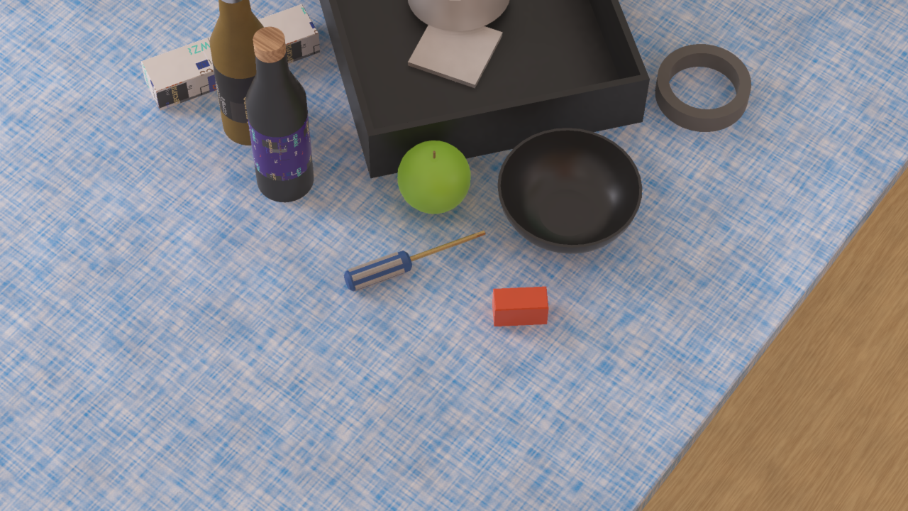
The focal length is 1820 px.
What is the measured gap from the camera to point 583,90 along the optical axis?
6.183ft

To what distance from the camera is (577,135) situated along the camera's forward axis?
1891 millimetres

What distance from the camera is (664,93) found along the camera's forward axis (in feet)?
6.390

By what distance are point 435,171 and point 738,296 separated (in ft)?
1.083

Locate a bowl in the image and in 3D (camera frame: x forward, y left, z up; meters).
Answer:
[569,190], at (1.904, -0.121, 0.068)

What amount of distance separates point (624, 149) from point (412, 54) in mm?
256

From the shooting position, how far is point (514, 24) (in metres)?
2.023

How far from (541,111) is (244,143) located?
0.317 metres

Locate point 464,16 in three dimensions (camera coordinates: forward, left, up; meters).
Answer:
(1.987, -0.012, 0.260)

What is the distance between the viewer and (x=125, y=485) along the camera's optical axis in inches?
67.83

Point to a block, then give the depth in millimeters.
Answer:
[520,306], 1794 millimeters

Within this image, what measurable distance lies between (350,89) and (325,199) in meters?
0.120

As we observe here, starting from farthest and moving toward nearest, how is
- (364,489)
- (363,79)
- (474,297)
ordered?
1. (363,79)
2. (474,297)
3. (364,489)

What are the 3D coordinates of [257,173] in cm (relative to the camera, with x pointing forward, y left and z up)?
(187.6, 20.2, 8.4)

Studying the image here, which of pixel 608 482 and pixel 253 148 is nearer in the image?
pixel 608 482

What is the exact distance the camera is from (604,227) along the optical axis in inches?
73.84

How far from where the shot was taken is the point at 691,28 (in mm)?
2026

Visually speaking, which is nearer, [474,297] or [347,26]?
[474,297]

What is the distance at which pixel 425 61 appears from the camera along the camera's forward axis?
198.6 centimetres
